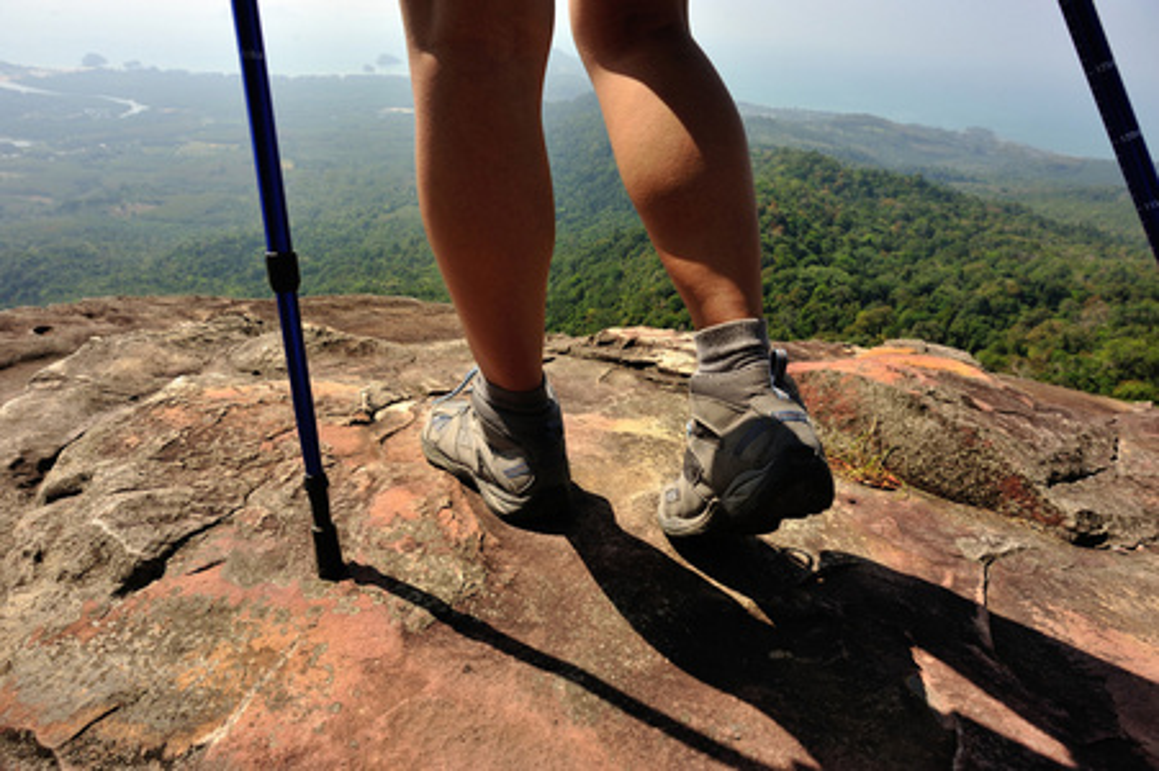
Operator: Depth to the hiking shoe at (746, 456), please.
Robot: About 62.5 centimeters.
